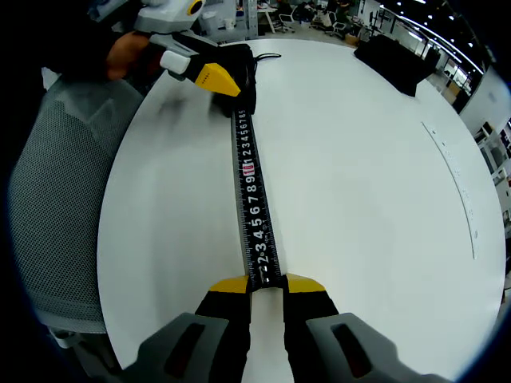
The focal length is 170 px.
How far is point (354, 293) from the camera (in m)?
0.113
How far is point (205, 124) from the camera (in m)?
0.196
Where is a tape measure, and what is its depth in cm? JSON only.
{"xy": [256, 230], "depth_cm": 12.6}
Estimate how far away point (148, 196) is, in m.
0.159
